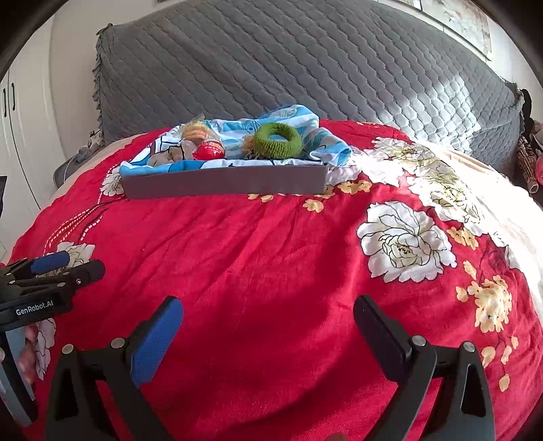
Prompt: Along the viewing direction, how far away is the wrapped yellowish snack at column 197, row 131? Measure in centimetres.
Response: 28.1 centimetres

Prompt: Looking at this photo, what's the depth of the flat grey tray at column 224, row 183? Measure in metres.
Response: 0.245 metres

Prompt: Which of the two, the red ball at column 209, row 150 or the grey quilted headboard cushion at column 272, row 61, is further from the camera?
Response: the grey quilted headboard cushion

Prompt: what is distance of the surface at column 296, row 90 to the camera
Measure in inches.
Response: 20.6 inches

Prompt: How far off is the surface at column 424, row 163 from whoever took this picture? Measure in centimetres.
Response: 28.4 centimetres

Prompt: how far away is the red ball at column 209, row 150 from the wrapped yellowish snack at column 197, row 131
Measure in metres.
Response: 0.053 metres

